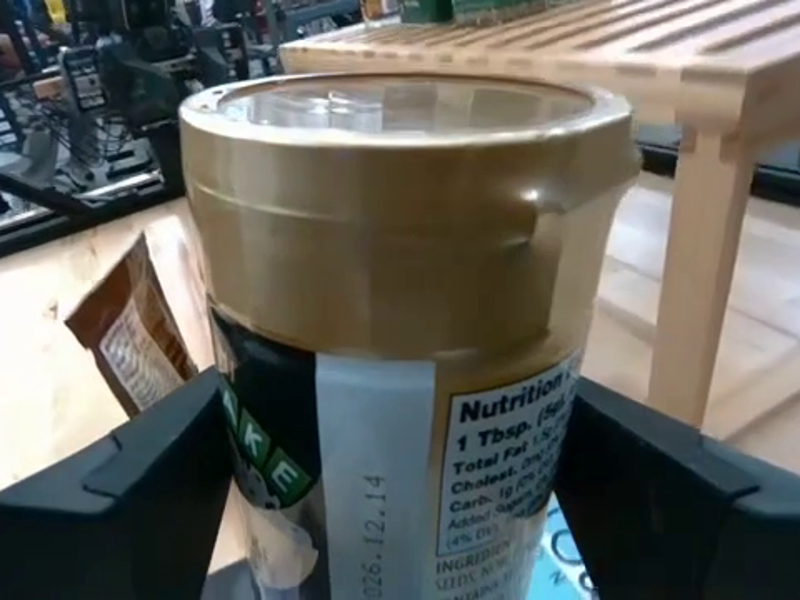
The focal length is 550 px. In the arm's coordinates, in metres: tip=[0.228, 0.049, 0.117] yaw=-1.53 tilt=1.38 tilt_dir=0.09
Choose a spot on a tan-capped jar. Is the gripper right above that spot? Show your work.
Tan-capped jar: pixel (394, 317)
Spot straight below the gripper: (396, 392)
Error right in the picture: about 0.005 m
Error up in the picture: about -0.033 m (measured parallel to the ground, though from here the point appears above the landing spot)
Picture right, in the arm's axes = (cos(yaw), sin(yaw)) = (cos(-1.53), sin(-1.53)) = (0.041, -0.999)
Picture up, in the arm's axes = (-sin(yaw), cos(yaw)) = (0.999, 0.041)
Move = error right * picture right + error up * picture up = 0.005 * (0.041, -0.999) + (-0.033) * (0.999, 0.041) = (-0.033, -0.006) m
Target = tip + move = (0.228, 0.049) + (-0.033, -0.006) = (0.195, 0.043) m
Length of the move = sqrt((-0.033)^2 + (-0.006)^2) = 0.034 m
Lined up (within 0.02 m)? 0.034 >= 0.02, so no
